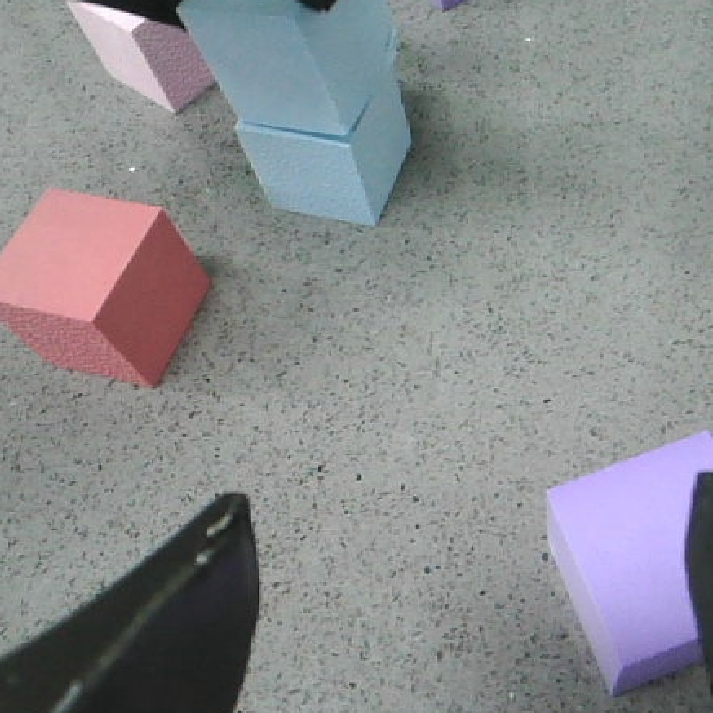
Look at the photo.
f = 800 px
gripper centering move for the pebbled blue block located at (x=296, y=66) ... left: 7.4 cm, then up: 5.4 cm
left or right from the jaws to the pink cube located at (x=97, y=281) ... left
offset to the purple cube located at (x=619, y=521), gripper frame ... right: 4.7 cm, then down: 8.2 cm, then forward: 12.7 cm
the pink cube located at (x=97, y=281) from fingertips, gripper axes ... left: 15.8 cm, then down: 3.1 cm, then forward: 22.4 cm
